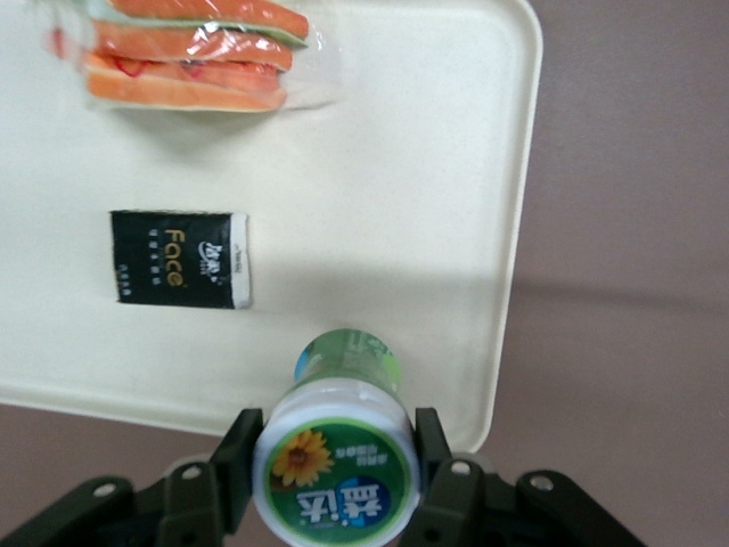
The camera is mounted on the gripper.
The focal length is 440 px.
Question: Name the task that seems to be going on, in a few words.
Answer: Picking or placing a gum bottle

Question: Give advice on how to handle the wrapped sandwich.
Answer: Grip it gently so the soft bread and filling don't get squashed.

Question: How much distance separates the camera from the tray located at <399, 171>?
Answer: 9.7 in

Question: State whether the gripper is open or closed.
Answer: The gripper is partly open, with its fingers around a bottle.

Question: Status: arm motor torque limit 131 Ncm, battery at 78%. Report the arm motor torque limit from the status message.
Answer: The arm motor torque limit is 131 Ncm.

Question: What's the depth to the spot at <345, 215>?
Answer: 10.1 in

